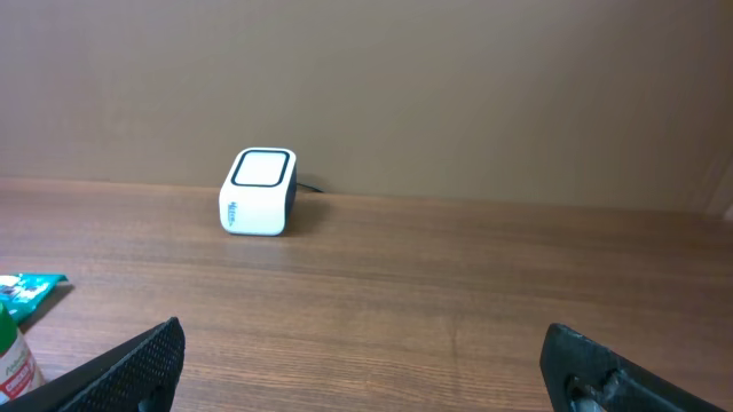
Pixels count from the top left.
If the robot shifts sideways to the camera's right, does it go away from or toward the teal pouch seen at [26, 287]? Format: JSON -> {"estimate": "away from"}
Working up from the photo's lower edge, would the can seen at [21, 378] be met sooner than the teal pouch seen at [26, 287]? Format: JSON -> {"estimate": "yes"}
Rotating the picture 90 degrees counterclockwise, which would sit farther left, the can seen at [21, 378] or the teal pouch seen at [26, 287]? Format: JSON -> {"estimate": "the teal pouch"}
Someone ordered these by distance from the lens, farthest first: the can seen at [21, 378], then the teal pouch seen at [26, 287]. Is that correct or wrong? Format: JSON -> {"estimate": "wrong"}
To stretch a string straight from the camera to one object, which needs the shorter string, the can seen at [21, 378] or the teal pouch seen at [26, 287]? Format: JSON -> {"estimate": "the can"}
